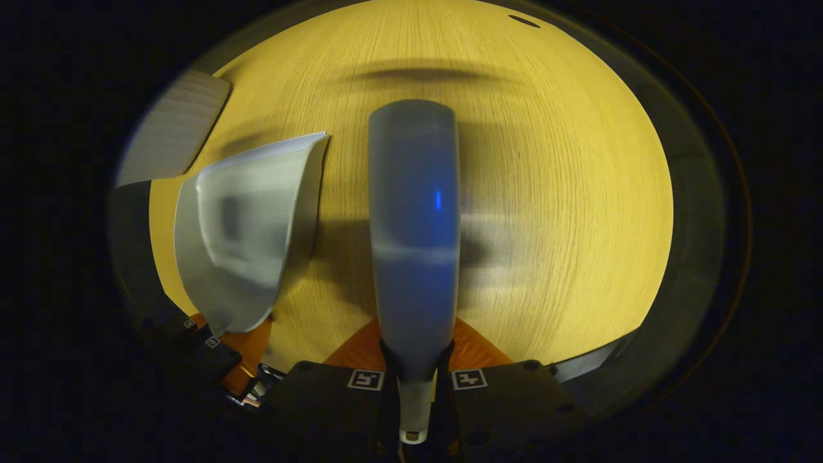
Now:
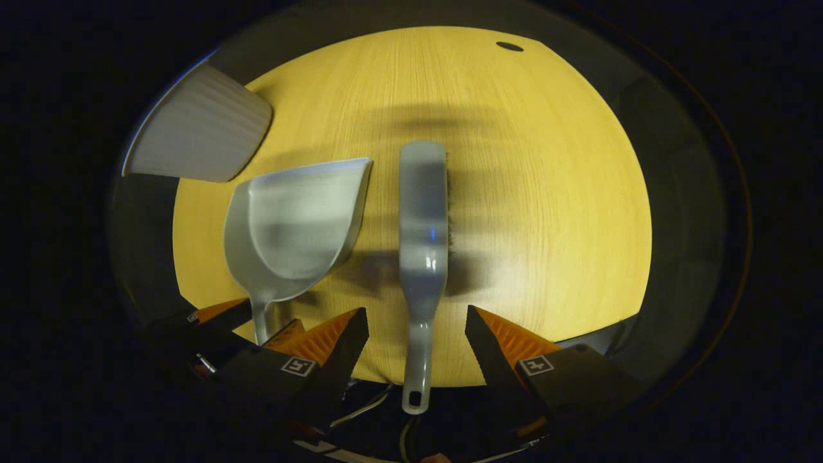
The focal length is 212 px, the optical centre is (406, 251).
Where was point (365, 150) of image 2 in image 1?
[325, 120]
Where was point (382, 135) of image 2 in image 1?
[351, 99]
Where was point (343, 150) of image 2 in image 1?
[297, 123]
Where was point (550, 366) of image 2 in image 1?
on the gripper
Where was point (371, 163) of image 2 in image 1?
[328, 138]
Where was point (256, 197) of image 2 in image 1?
[204, 193]
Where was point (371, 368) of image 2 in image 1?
hidden
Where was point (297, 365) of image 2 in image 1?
on the gripper
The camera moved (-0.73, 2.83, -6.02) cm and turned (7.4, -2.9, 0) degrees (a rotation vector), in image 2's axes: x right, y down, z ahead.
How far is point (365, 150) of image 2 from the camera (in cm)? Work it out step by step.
Match in image 1: (325, 120)
Lens distortion: too large to triangulate
Depth: about 18.1 cm
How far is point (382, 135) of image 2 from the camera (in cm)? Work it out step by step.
Match in image 1: (351, 99)
Lens distortion: too large to triangulate
Depth: about 17.8 cm
